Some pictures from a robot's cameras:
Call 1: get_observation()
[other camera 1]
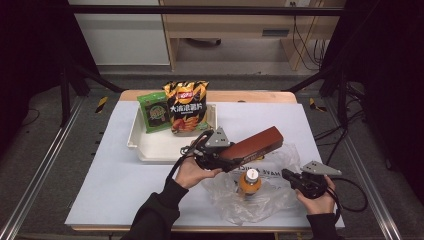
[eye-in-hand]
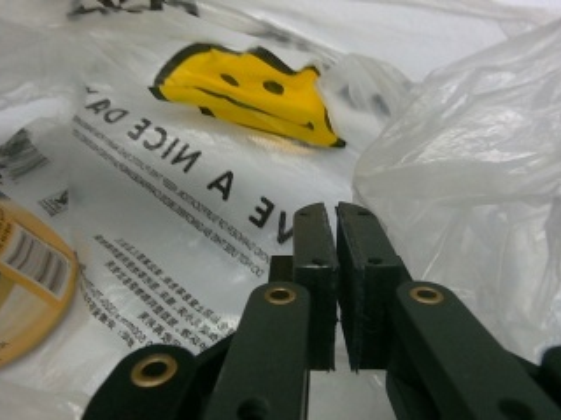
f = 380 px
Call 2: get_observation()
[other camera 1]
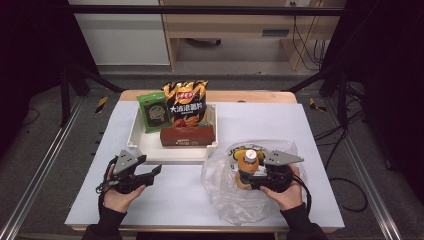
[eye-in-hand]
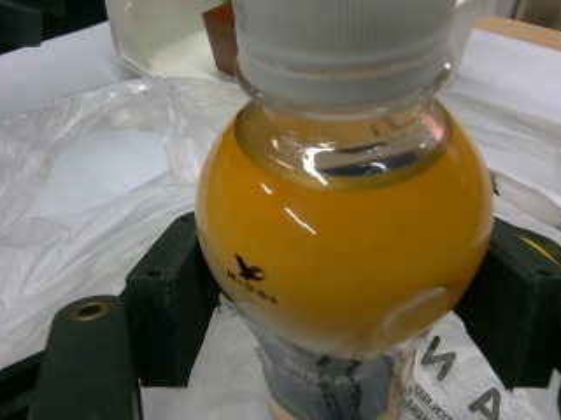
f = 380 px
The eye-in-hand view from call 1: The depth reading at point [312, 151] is 19 centimeters.
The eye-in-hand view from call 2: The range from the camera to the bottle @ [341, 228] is 6 centimeters.
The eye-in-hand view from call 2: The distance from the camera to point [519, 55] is 34 centimeters.
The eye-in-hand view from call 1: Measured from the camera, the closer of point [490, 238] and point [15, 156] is point [490, 238].
